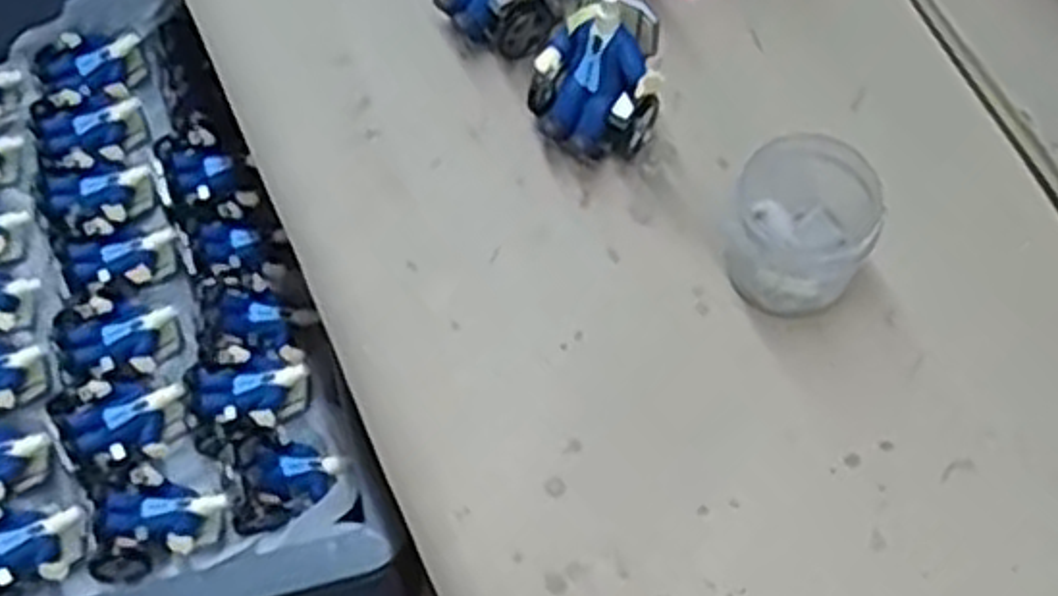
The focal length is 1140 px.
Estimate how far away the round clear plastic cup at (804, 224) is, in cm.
41.7
